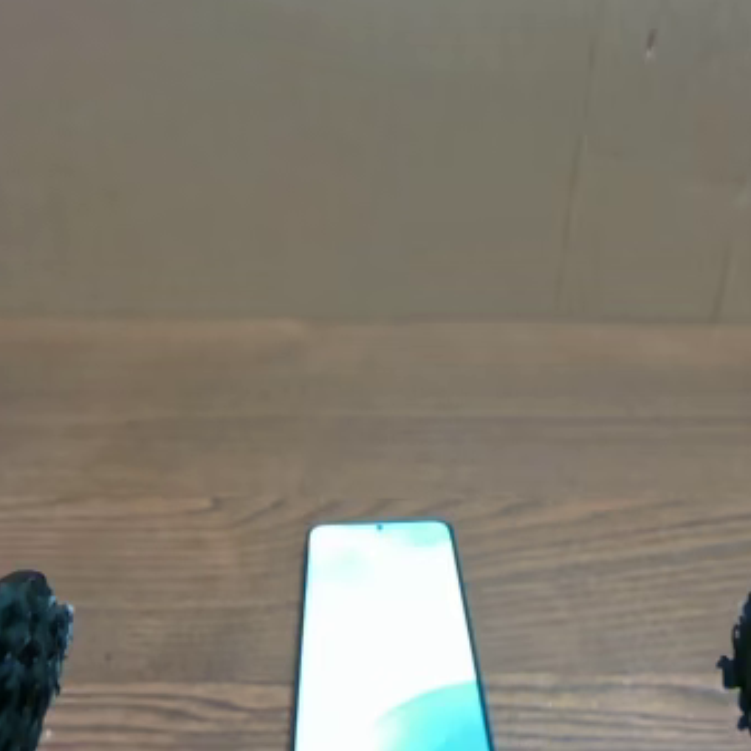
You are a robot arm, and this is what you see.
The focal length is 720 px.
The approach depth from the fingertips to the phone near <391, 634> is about 6 in.
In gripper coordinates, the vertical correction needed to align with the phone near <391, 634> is 7 in down.
